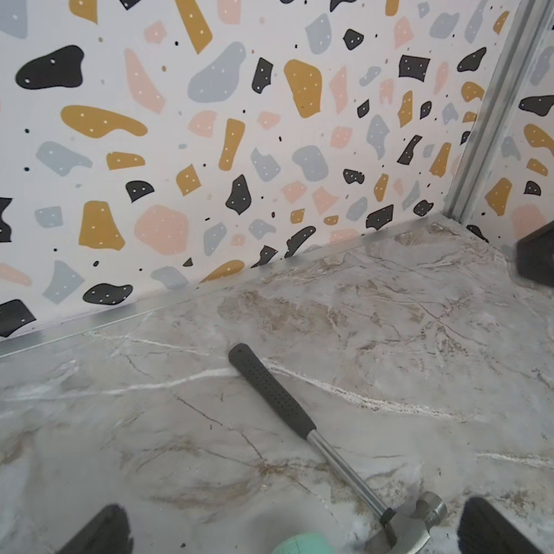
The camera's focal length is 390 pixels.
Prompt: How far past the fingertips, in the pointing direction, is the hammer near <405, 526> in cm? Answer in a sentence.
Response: The hammer near <405, 526> is 11.8 centimetres ahead.

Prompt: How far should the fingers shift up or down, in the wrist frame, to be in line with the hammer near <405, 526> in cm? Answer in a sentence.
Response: The hammer near <405, 526> is 17.4 centimetres down.

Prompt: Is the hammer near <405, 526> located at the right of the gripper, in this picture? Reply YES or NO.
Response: YES

